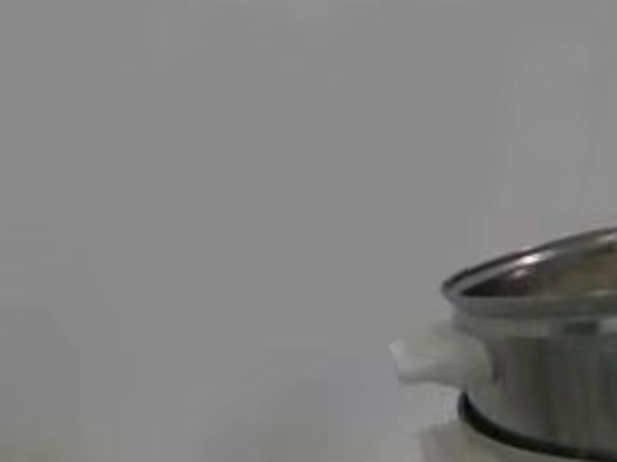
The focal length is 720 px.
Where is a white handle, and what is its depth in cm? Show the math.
Pixel: (443, 355)
Opposite edges: (399, 374), (481, 344)
Apparent size = √((481 − 399)² + (374 − 344)²) = 87 px
Physical size ≈ 4.3 cm
Depth = focal length × physical size / apparent size = 720 × 4.3 / 87 = 35.6 cm
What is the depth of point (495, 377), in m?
0.348
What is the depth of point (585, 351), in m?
0.296
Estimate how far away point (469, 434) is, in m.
0.380
